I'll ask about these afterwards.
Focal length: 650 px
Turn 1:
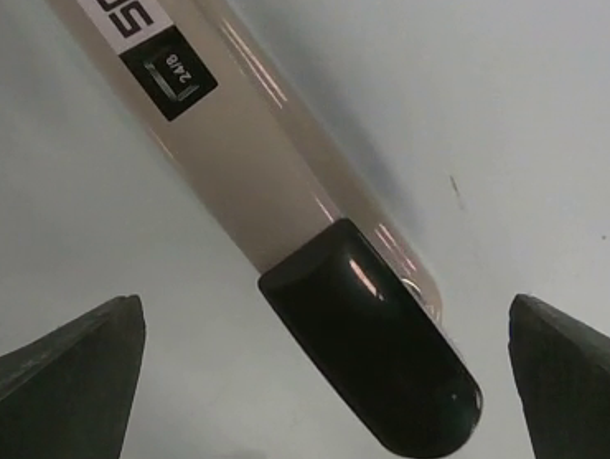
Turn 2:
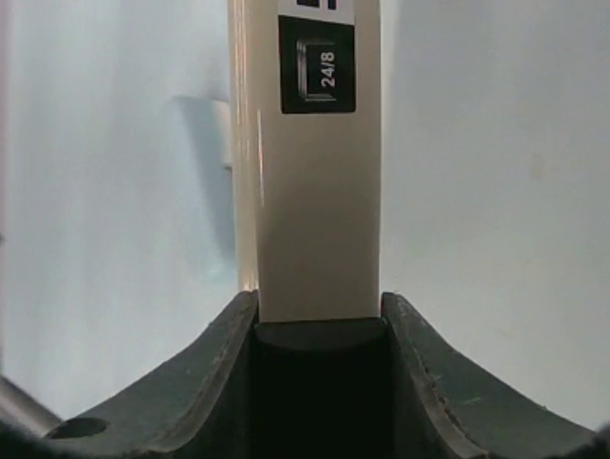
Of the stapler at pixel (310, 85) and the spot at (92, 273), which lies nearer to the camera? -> stapler at pixel (310, 85)
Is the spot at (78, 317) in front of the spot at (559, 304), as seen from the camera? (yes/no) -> no
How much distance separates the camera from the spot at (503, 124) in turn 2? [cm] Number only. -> 25.1
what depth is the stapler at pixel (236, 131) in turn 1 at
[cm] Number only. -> 13.8
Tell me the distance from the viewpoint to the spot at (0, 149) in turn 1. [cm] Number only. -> 17.5
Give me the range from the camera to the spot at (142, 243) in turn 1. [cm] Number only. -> 18.9
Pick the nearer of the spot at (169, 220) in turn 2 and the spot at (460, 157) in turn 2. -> spot at (460, 157) in turn 2
